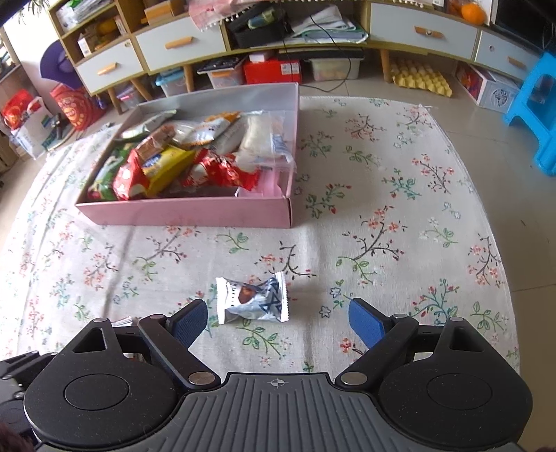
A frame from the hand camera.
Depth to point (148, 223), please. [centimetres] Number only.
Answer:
24.9
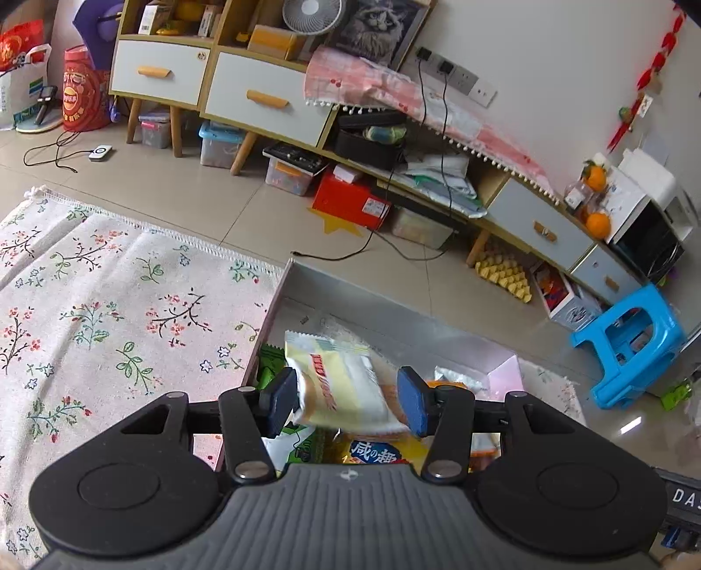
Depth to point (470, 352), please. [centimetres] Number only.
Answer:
31.2
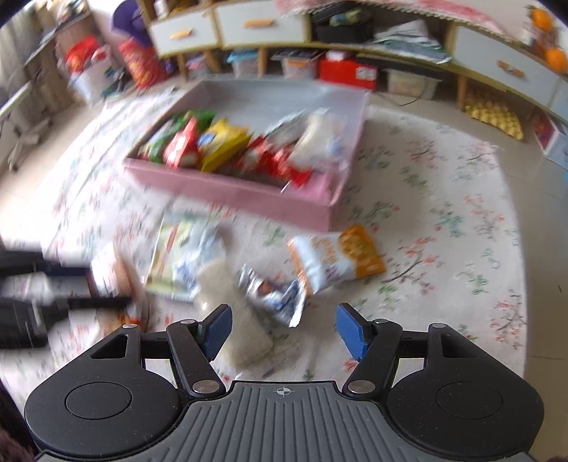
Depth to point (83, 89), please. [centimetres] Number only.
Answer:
114.2
